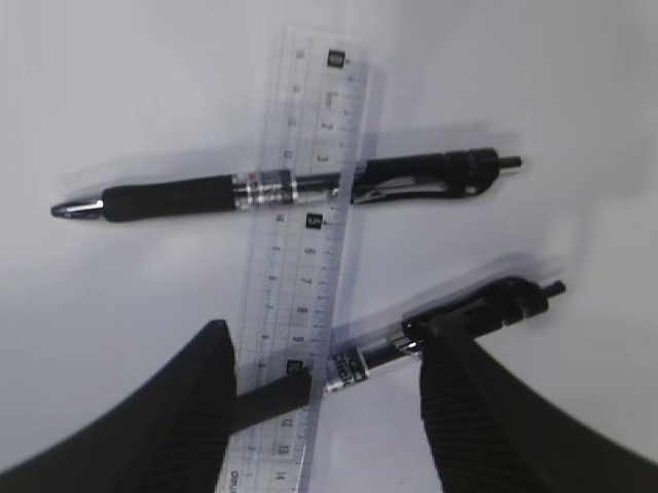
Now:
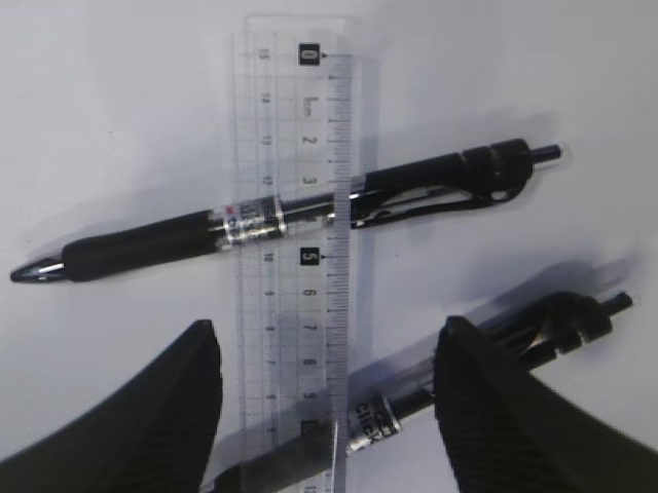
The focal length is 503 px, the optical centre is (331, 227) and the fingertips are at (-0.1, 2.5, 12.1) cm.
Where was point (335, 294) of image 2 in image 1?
[330, 255]
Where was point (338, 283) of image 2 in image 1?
[334, 247]
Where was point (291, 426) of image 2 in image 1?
[279, 364]
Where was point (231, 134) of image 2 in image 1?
[264, 113]
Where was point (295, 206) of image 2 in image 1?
[307, 179]
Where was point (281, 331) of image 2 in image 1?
[281, 281]
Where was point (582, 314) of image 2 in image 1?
[526, 296]
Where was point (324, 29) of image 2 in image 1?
[348, 42]
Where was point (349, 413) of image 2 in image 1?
[328, 359]
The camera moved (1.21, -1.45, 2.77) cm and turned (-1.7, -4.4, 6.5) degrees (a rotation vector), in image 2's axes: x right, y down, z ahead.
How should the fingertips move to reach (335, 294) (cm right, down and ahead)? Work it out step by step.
In image 1: (330, 255)
Lens distortion: small
With the camera's turn undone = (330, 255) rotated by (1.7, 4.4, -6.5) degrees = (371, 238)
Parallax in y = 238 - 294 = -56 px
Pixels from centre = 238 - 227 = 11 px
Depth = (focal length × move down - pixels from centre × move ahead) / parallax = (503 × (-1.45) - 11 × 2.77) / (-56) = (-729.35 - 30.47) / (-56) = -759.82 / (-56) = 13.6 cm
Right of the camera = (x - centre x) × depth / focal length = (335 - 331) × 13.6 / 503 = 0.1 cm
Down from the camera = (y - centre y) × depth / focal length = (294 - 227) × 13.6 / 503 = 1.8 cm
Offset = (right, down, depth) - fingertips = (0.1, 1.8, 13.6) - (-0.1, 2.5, 12.1) = (0.2, -0.7, 1.5) cm
Between the fingers? no
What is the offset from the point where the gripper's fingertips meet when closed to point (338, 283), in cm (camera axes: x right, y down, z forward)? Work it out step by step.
In image 1: (334, 247)
Lens distortion: small
With the camera's turn undone = (334, 247) rotated by (1.7, 4.4, -6.5) degrees = (374, 229)
Parallax in y = 229 - 283 = -54 px
Pixels from centre = 229 - 227 = 2 px
Depth = (focal length × move down - pixels from centre × move ahead) / parallax = (503 × (-1.45) - 2 × 2.77) / (-54) = (-729.35 - 5.54) / (-54) = -734.89 / (-54) = 13.6 cm
Right of the camera = (x - centre x) × depth / focal length = (338 - 331) × 13.6 / 503 = 0.2 cm
Down from the camera = (y - centre y) × depth / focal length = (283 - 227) × 13.6 / 503 = 1.5 cm
Offset = (right, down, depth) - fingertips = (0.2, 1.5, 13.6) - (-0.1, 2.5, 12.1) = (0.3, -1.0, 1.5) cm
Between the fingers? no
